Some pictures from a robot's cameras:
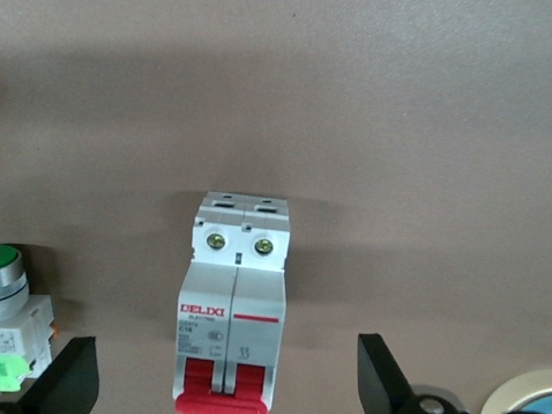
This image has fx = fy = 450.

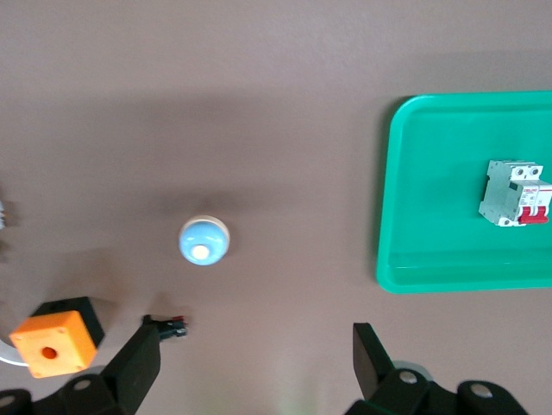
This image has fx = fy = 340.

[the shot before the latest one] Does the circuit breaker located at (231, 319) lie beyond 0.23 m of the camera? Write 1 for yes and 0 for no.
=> 0
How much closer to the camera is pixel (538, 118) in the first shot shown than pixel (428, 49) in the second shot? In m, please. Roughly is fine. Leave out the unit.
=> 0.18
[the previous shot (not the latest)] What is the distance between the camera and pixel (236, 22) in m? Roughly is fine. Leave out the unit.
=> 0.18
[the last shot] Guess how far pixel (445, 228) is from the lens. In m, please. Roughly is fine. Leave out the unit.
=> 0.46
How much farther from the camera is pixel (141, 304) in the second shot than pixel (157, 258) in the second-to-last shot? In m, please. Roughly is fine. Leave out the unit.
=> 0.27
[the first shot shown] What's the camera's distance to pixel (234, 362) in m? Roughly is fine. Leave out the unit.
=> 0.16
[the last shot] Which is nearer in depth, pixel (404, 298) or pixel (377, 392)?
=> pixel (377, 392)
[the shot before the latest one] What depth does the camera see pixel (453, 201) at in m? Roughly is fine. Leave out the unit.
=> 0.21
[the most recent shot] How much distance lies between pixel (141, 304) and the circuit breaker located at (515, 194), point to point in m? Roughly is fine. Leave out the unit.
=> 0.51
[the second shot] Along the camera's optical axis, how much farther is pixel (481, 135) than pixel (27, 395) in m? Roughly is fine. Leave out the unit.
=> 0.31
